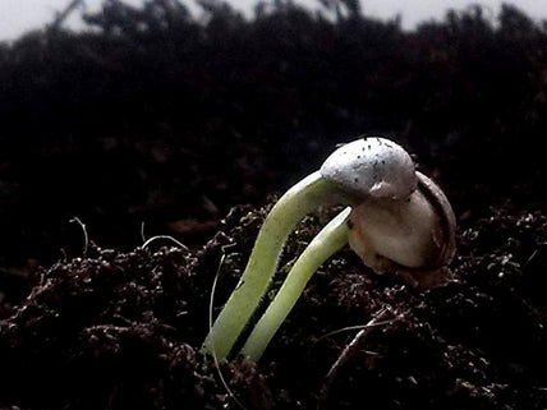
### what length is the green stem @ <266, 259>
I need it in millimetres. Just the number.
25

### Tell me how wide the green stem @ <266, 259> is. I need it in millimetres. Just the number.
3

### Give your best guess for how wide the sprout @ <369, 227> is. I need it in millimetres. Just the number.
18

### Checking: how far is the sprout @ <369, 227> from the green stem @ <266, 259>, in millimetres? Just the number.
15

